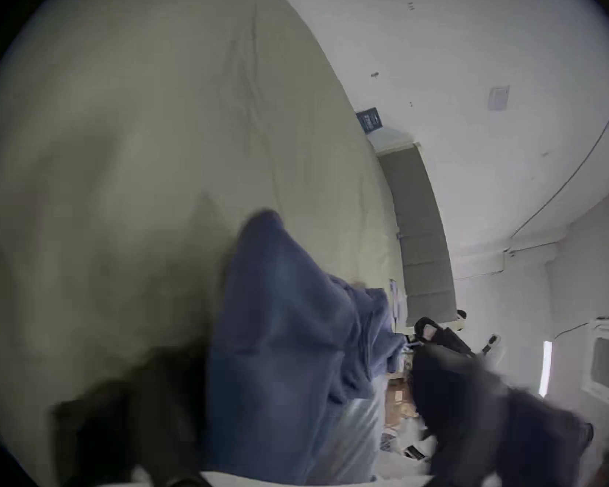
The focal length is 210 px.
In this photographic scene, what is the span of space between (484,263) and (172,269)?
6010mm

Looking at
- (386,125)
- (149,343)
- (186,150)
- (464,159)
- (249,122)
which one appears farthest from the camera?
(464,159)

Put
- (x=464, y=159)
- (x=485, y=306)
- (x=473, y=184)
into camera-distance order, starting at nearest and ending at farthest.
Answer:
(x=464, y=159) < (x=473, y=184) < (x=485, y=306)

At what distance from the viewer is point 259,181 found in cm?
15.3

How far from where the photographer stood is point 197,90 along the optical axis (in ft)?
0.336

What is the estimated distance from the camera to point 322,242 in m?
0.239

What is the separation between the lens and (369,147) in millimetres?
969

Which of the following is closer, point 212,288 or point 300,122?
point 212,288

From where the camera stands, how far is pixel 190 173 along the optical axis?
0.100m

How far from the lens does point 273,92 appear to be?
7.42 inches

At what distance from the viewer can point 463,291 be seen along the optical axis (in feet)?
13.336

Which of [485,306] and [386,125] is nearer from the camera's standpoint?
[386,125]

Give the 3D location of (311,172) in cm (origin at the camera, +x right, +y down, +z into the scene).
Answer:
(0.7, -8.5, 24.1)

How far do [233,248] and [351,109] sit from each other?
98.9cm

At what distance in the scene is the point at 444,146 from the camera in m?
1.227

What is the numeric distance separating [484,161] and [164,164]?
2.128 metres

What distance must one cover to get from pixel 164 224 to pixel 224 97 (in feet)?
0.353

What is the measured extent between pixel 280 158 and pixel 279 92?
96 mm

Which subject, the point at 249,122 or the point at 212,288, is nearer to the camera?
the point at 212,288

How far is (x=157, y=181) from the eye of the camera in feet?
0.271

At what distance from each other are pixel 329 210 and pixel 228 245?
179 mm

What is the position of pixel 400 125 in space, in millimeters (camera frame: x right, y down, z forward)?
(599, -773, 1117)

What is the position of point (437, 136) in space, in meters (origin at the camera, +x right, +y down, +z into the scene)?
(0.916, -0.771, 1.151)
